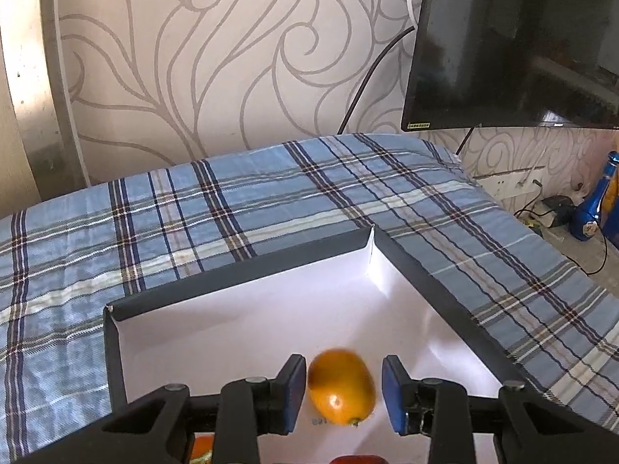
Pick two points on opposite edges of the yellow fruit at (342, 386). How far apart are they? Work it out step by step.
Physical size ≈ 2.7 cm
Opposite edges: (312, 402), (370, 373)
Size in the image = √((370 - 312)² + (402 - 373)²) = 65 px
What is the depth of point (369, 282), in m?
0.240
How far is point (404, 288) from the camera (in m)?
0.220
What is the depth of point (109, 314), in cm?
16.6
